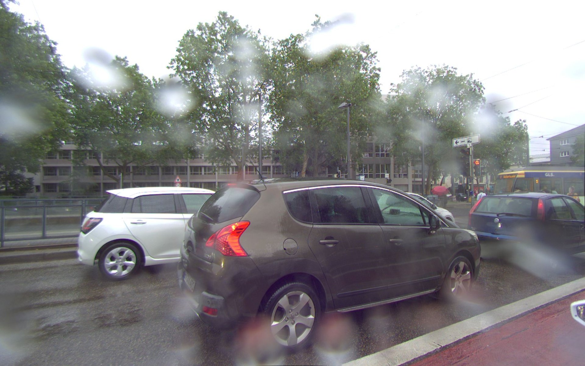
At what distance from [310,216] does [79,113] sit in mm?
49037

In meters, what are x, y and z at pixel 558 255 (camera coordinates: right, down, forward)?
(4.77, 1.21, 5.42)

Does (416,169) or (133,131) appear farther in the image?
(416,169)

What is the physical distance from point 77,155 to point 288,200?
6588cm

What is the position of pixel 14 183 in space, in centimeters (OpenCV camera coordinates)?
(-5122, -25, 5483)

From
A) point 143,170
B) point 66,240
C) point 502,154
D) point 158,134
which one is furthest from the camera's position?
point 502,154

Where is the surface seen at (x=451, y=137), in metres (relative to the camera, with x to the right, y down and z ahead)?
(8.74, -2.55, 16.73)

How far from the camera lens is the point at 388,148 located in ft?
183

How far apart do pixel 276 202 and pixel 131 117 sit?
49.5 m

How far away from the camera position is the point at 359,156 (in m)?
50.6

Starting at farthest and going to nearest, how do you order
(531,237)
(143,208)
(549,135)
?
(549,135) → (531,237) → (143,208)

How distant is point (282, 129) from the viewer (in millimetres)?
45660

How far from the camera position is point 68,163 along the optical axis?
57805 mm

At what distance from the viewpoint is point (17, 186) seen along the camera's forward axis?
52808 millimetres

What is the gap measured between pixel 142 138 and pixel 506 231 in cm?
4896

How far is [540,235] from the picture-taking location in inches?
222

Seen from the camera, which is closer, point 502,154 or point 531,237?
point 531,237

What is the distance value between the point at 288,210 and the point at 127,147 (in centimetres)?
4807

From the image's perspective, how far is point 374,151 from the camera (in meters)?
60.5

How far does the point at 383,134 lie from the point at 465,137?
35139 millimetres

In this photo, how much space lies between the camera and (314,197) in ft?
9.58

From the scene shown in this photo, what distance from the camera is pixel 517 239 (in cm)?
588

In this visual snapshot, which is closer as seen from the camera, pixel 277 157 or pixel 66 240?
pixel 66 240
